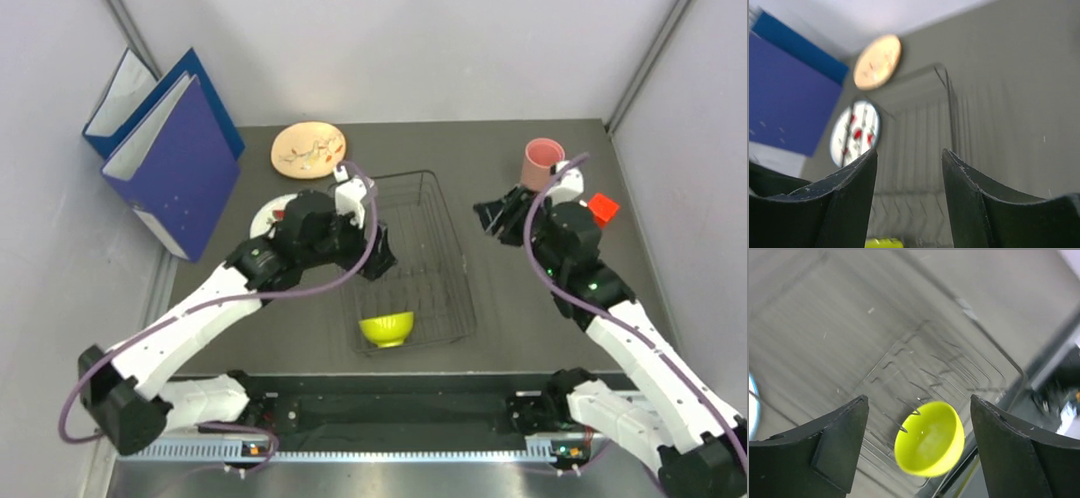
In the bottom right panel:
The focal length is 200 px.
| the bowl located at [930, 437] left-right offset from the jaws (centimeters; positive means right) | 1.9 |
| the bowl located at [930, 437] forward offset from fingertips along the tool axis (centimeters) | 4.8 |
